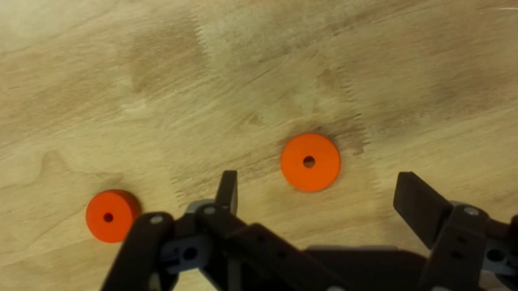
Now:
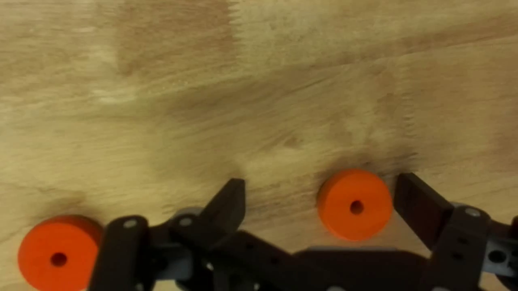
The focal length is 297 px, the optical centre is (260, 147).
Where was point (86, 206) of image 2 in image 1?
[124, 183]
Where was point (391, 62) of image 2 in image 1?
[322, 45]
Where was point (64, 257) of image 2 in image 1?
[111, 216]
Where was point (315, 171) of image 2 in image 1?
[276, 140]
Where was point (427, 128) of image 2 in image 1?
[365, 91]
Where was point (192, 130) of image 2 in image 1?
[183, 122]
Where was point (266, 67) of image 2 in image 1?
[227, 69]
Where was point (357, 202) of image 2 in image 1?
[309, 157]
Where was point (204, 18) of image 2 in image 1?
[181, 45]
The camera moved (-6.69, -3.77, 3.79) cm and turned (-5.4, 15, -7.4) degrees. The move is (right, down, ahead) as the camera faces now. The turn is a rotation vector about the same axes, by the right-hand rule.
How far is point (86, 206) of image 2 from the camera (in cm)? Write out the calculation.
Same point in image 1: (124, 183)
Lens distortion: small
With the camera's turn undone = (124, 183) rotated by (5.4, -15, 7.4) degrees = (13, 132)
Shift in y = 132 - 206 = -74 px
Pixels from centre = 132 - 147 = -15 px
Depth = (focal length * move down - pixels from centre * move ahead) / shift = (297 * (-3.77) - (-15) * 3.79) / (-74) = (-1119.69 - (-56.85)) / (-74) = -1062.84 / (-74) = 14.4 cm
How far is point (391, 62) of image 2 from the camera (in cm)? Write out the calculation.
Same point in image 1: (322, 45)
Lens distortion: small
With the camera's turn undone = (322, 45) rotated by (5.4, -15, 7.4) degrees = (259, 20)
Shift in x = 259 - 391 = -132 px
Pixels from centre = 259 - 260 = -1 px
Depth = (focal length * move right - pixels from centre * move ahead) / shift = (297 * (-6.69) - (-1) * 3.79) / (-132) = (-1986.93 - (-3.79)) / (-132) = -1983.14 / (-132) = 15.0 cm
